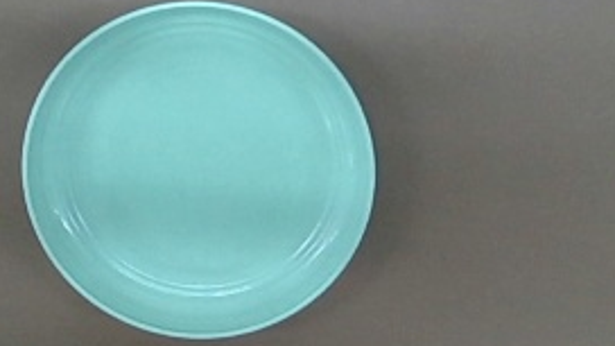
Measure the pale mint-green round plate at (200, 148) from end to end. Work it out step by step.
Real span ≈ 19.7 cm
Opposite edges: (23, 170), (374, 170)
Apparent span = 374 - 23 = 351 px
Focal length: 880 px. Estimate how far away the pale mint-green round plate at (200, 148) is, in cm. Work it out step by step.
Depth = focal length · real span / apparent span = 880 · 19.7 / 351 = 49.4 cm
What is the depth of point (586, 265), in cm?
52.3
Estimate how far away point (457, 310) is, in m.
0.533
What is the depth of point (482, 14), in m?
0.488
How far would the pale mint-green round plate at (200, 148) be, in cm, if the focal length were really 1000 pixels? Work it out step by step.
Depth = focal length · real span / apparent span = 1000 · 19.7 / 351 = 56.1 cm
